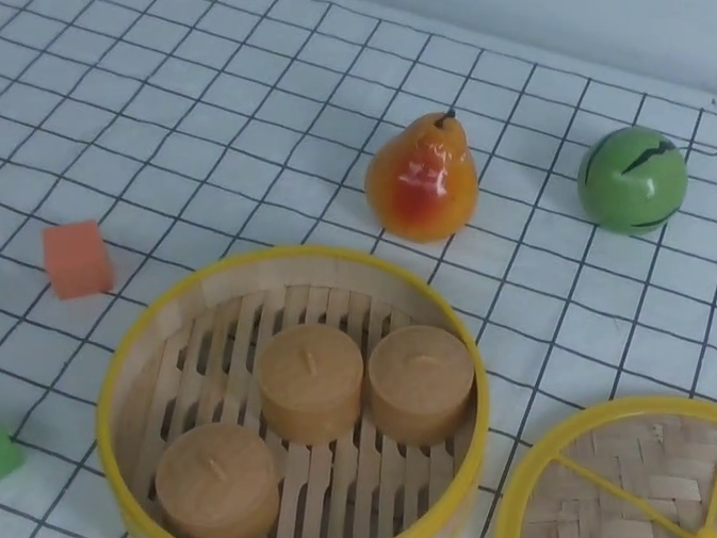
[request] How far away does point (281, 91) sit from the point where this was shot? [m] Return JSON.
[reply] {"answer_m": 0.830}
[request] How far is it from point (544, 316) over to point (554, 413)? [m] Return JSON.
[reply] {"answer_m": 0.079}
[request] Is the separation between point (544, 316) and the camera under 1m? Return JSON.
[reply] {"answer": true}
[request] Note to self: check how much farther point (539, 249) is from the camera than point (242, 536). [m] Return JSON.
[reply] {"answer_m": 0.187}
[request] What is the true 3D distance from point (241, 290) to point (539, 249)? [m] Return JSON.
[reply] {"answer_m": 0.225}
